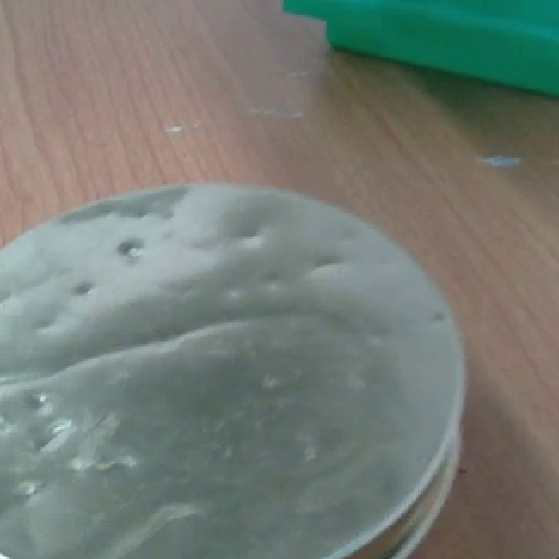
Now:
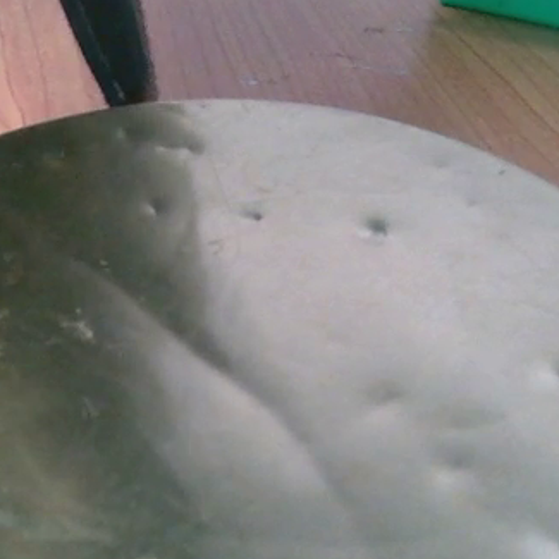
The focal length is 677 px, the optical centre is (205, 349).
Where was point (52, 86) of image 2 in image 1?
[7, 139]
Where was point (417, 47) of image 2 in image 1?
[310, 90]
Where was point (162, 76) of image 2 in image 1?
[101, 128]
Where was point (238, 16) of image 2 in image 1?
[161, 66]
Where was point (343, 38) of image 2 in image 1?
[250, 84]
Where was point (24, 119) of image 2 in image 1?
out of view
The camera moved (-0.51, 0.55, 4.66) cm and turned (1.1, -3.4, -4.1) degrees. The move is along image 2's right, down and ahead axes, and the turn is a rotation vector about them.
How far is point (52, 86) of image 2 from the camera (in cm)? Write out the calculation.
In image 1: (7, 139)
Lens distortion: small
With the camera's turn undone = (7, 139) rotated by (-1.1, 3.4, 4.1) degrees = (66, 144)
Parallax in y = 144 - 86 = 58 px
Pixels from centre = 144 - 349 = -205 px
Depth = (focal length * move down - pixels from centre * move ahead) / parallax = (677 * 0.55 - (-205) * 4.66) / 58 = (372.35 - (-955.3)) / 58 = 1327.65 / 58 = 22.9 cm
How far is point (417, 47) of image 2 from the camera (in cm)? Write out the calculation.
In image 1: (310, 90)
Lens distortion: small
With the camera's turn undone = (310, 90) rotated by (-1.1, 3.4, 4.1) degrees = (369, 111)
Parallax in y = 111 - 47 = 64 px
Pixels from centre = 111 - 349 = -238 px
Depth = (focal length * move down - pixels from centre * move ahead) / parallax = (677 * 0.55 - (-238) * 4.66) / 64 = (372.35 - (-1109.08)) / 64 = 1481.43 / 64 = 23.1 cm
